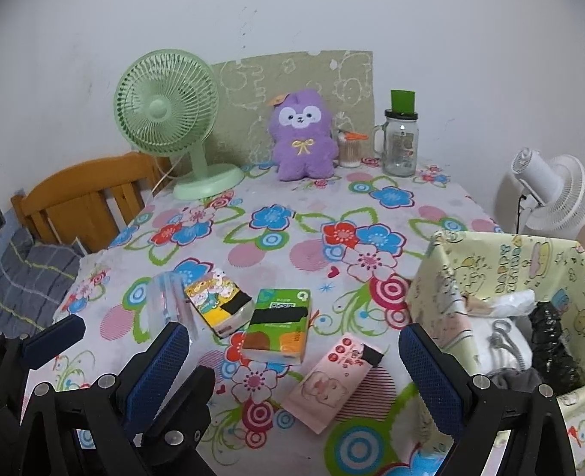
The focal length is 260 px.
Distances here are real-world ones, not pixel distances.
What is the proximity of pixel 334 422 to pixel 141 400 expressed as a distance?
159 mm

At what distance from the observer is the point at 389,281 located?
285mm

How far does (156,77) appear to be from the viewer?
1.173 feet

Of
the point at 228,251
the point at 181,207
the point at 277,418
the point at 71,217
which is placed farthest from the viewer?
the point at 71,217

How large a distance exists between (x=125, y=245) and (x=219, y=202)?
204 millimetres

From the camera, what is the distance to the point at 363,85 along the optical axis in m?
0.55

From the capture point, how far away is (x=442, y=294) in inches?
5.91

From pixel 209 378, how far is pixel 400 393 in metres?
0.16

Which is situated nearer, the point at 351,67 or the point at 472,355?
the point at 472,355

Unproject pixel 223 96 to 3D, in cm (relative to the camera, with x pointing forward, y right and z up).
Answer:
(58.3, -17.3, 35.8)

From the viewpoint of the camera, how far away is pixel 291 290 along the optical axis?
256 millimetres

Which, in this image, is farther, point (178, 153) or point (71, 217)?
point (71, 217)

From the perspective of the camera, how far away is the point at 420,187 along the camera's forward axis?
0.48 metres

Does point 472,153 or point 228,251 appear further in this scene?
point 472,153

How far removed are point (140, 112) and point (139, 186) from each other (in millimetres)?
388

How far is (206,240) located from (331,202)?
0.22 m

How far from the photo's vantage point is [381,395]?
17.9 cm

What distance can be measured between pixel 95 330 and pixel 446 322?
0.38 metres

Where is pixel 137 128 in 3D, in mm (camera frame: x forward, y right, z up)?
(407, -292, 210)

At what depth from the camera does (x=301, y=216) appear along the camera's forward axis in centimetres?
42.3

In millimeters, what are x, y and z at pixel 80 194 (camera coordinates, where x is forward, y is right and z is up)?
(698, -743, 163)

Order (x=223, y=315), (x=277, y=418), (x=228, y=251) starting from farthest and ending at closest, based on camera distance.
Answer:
(x=228, y=251) → (x=223, y=315) → (x=277, y=418)

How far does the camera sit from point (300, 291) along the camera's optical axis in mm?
254
